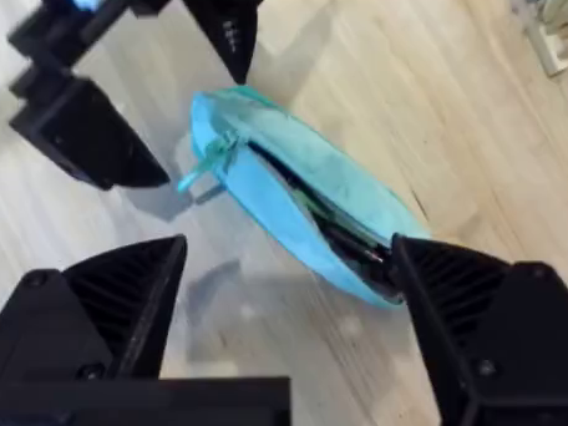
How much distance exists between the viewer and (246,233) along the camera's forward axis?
403 millimetres

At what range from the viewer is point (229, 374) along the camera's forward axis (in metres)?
0.391

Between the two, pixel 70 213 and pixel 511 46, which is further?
pixel 511 46

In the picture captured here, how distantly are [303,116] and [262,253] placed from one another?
130mm

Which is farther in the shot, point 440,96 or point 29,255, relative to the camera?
point 440,96

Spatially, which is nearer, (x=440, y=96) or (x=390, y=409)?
(x=390, y=409)

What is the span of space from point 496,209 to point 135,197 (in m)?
0.325

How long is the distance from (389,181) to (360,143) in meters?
0.043

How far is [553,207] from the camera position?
41.8 cm

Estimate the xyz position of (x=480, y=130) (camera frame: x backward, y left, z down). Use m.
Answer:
(-0.422, -0.182, -0.077)

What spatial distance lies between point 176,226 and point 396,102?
0.230 m

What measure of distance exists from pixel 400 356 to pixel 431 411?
0.053 metres

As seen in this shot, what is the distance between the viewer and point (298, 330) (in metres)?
0.397

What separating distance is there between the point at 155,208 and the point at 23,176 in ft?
0.389

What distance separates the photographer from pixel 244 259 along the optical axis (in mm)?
400

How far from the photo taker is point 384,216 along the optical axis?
331 millimetres

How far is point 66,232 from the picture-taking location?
396 mm

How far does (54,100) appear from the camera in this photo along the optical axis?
0.771ft

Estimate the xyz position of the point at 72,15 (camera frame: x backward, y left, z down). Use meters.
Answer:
(-0.220, 0.102, -0.096)

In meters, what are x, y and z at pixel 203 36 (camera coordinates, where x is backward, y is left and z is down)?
(-0.419, 0.074, -0.163)

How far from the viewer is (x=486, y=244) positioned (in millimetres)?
411
